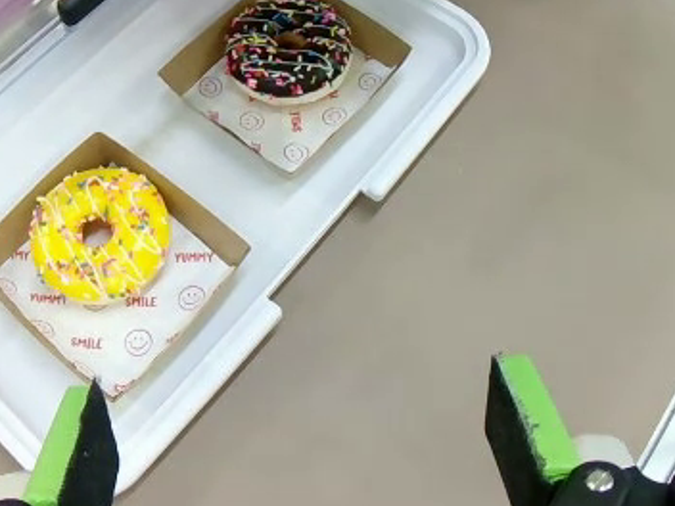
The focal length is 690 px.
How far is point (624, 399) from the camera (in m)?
0.414
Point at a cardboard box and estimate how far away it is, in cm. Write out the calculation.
Position in the image: (196, 75)
Edges: (225, 12), (351, 118)
Apparent size = √((351 - 225)² + (118 - 12)²) = 165 px
True size ≈ 12.7 cm
Depth = focal length × true size / apparent size = 690 × 12.7 / 165 = 53.1 cm
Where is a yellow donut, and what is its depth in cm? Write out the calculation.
Position in the image: (108, 196)
Edges: (31, 235), (169, 235)
Apparent size = 169 - 31 = 138 px
True size ≈ 9.2 cm
Depth = focal length × true size / apparent size = 690 × 9.2 / 138 = 46.0 cm
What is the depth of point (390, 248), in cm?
46.8
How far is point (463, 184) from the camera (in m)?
0.490
